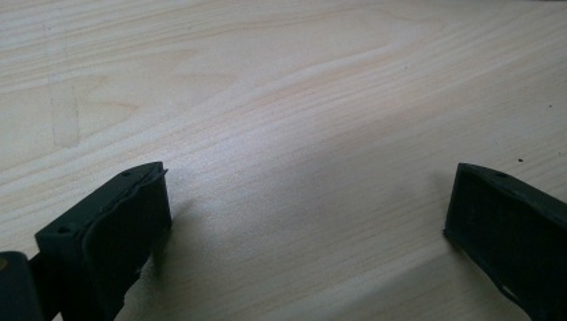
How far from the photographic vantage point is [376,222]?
103 mm

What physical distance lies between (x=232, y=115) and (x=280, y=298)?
0.073 m

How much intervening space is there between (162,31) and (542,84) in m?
0.181

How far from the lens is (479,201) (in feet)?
0.240

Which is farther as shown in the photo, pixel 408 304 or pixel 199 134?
pixel 199 134

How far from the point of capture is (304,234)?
10.1 cm

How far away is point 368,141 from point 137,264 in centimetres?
9.1

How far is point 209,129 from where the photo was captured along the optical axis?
119 mm

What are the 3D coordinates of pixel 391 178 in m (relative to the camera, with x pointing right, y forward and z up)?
(0.041, 0.111, -0.007)

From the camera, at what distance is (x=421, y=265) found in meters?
0.097

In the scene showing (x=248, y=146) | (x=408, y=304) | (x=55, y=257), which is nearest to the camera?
(x=55, y=257)

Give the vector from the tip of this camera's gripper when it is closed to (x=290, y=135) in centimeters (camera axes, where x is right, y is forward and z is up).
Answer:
(-0.7, 0.5, 1.8)

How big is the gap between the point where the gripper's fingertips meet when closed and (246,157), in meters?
0.026

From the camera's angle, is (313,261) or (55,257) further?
(313,261)

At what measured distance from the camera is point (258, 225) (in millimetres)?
102

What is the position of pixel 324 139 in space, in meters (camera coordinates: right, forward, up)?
(0.016, 0.118, 0.008)

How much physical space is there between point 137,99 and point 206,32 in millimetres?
48

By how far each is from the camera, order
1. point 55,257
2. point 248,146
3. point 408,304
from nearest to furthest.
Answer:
point 55,257 → point 408,304 → point 248,146

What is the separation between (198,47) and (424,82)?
107 mm

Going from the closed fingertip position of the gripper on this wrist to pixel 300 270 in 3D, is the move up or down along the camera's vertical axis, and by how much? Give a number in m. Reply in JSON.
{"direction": "down", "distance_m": 0.029}

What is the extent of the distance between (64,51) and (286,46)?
10.6 centimetres

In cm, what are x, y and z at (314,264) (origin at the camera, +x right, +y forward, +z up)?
(1.0, 9.7, -3.5)

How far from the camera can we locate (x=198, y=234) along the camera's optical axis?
10.1 cm

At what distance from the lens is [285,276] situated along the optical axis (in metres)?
0.095

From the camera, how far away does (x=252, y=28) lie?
0.145 metres

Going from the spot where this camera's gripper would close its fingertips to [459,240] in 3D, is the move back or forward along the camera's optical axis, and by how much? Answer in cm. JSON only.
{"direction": "back", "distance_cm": 2.8}

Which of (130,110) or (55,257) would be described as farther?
(130,110)
